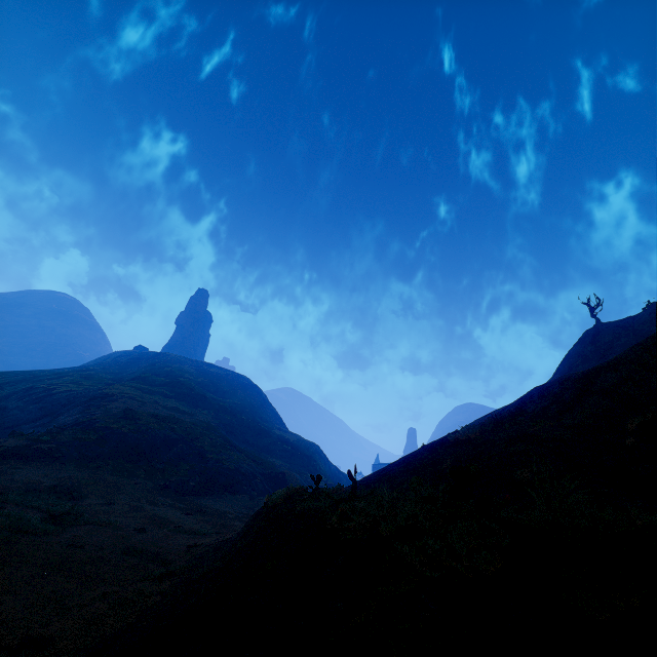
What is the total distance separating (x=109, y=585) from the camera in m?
7.07

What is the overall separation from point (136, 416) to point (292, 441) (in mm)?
33668

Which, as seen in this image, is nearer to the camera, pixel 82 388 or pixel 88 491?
pixel 88 491

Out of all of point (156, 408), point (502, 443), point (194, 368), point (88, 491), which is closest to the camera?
point (502, 443)

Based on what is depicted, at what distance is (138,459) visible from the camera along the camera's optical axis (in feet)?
87.1

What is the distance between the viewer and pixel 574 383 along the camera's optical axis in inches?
412

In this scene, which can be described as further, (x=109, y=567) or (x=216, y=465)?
(x=216, y=465)

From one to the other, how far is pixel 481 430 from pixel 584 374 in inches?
185

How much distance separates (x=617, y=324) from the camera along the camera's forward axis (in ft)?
97.1

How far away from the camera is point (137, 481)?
74.3ft

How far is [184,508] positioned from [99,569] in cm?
1331

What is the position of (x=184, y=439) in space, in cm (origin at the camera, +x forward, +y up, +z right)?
(3328, -1128, -1461)

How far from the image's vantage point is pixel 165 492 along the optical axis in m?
23.8

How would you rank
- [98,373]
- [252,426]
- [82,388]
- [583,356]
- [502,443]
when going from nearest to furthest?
[502,443] → [583,356] → [82,388] → [252,426] → [98,373]

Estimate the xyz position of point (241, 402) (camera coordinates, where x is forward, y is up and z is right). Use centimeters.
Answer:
(6662, -1509, -1759)

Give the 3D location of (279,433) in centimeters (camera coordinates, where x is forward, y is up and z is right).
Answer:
(6334, -2029, -940)

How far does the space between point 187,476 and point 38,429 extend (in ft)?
61.1

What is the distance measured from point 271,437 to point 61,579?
179ft

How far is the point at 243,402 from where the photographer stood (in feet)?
220

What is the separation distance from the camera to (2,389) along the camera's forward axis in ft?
159

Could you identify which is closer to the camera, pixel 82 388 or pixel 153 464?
pixel 153 464

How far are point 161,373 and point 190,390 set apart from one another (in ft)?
30.7

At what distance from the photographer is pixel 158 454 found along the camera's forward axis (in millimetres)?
28578
